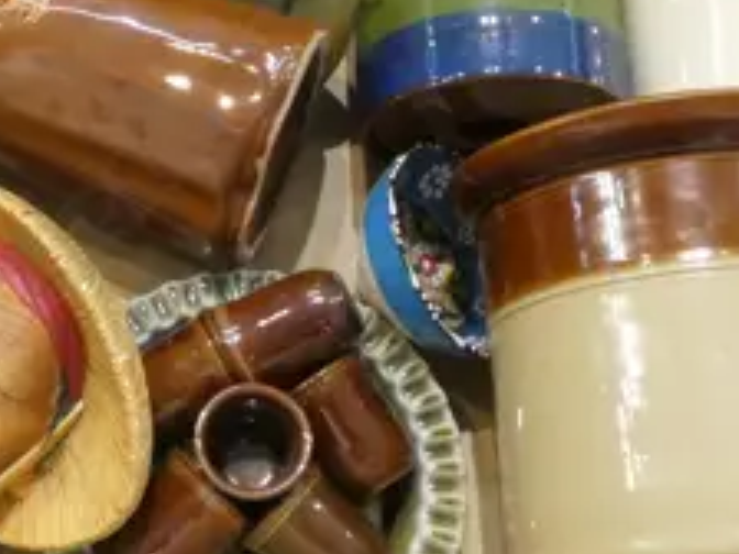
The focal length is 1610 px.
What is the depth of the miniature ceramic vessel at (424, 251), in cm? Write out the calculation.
Endpoints: (412, 147), (457, 359)
True size: about 7.1 cm
Size in the image = sqrt((457 - 412)^2 + (359 - 147)^2) = 217 px
Distance from the camera = focal length * true size / size in the image = 1610 * 7.1 / 217 = 52.7 cm
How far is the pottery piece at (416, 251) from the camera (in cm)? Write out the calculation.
Endpoints: (412, 147), (457, 359)
True size: about 7.1 cm
Size in the image = sqrt((457 - 412)^2 + (359 - 147)^2) = 217 px
Distance from the camera = focal length * true size / size in the image = 1610 * 7.1 / 217 = 52.7 cm
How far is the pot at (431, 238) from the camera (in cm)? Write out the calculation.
Endpoints: (414, 146), (460, 359)
True size: about 7.2 cm
Size in the image = sqrt((460 - 414)^2 + (359 - 146)^2) = 218 px
Distance from the camera = focal length * true size / size in the image = 1610 * 7.2 / 218 = 53.2 cm
